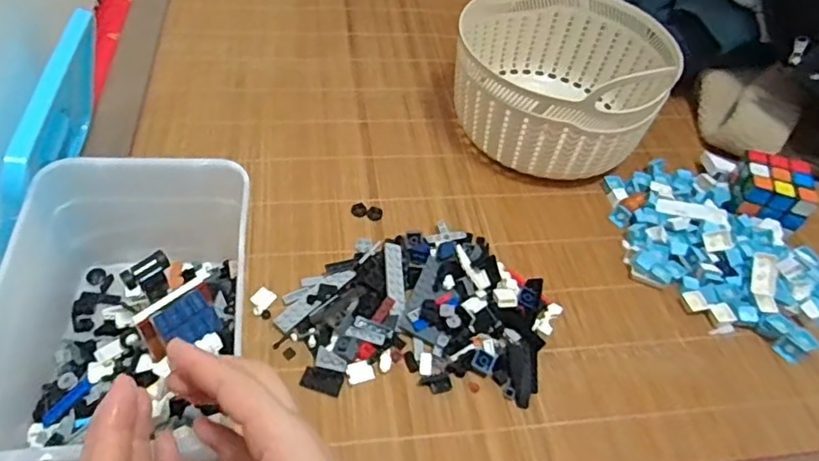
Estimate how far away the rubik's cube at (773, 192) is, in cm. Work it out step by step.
Edges: (732, 179), (816, 208)
Actual size ≈ 9.0 cm
Apparent size = √((816 - 732)² + (208 - 179)²) = 89 px
Focal length ≈ 600 px
Distance = focal length × actual size / apparent size = 600 × 9.0 / 89 = 60.7 cm
